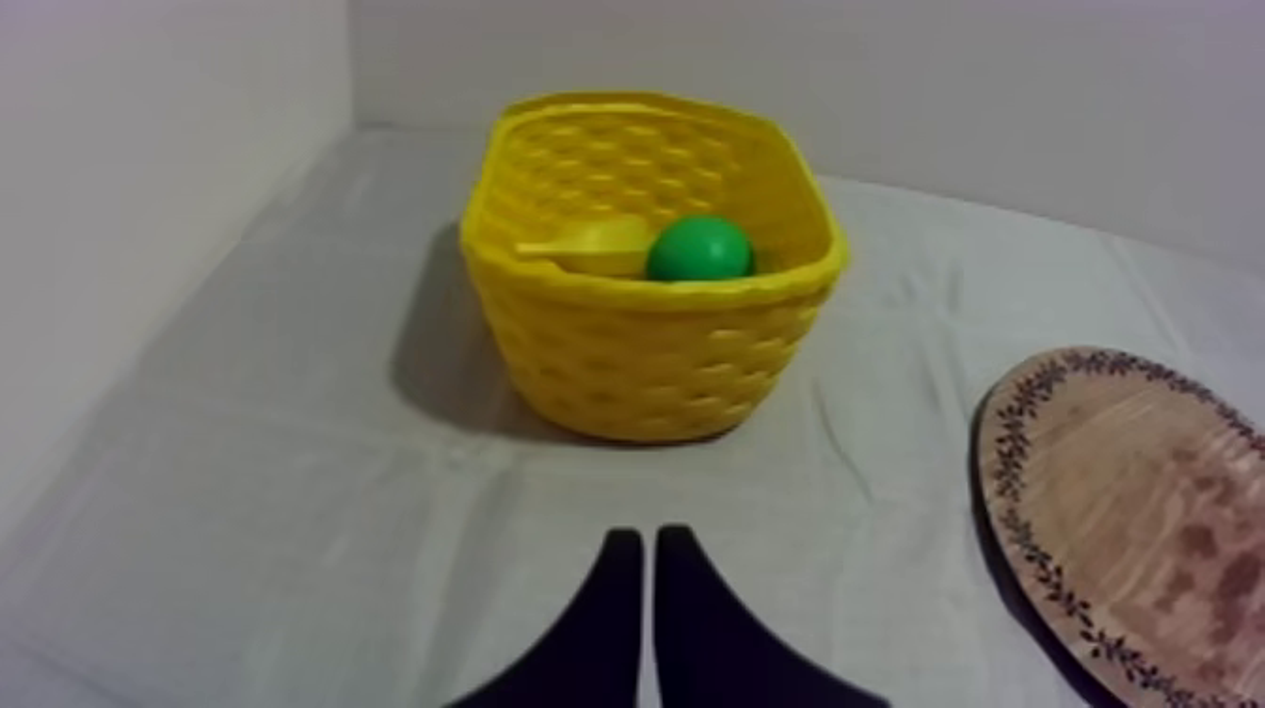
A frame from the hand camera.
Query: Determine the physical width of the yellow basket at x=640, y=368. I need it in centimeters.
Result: Approximately 16.7 centimeters.
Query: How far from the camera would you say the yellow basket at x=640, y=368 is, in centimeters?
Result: Approximately 33.1 centimeters.
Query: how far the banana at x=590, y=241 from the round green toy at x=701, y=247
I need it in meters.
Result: Approximately 0.107 meters.
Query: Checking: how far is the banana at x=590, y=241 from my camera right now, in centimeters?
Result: Approximately 51.1 centimeters.
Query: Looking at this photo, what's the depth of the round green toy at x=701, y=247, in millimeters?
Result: Approximately 433 millimeters.
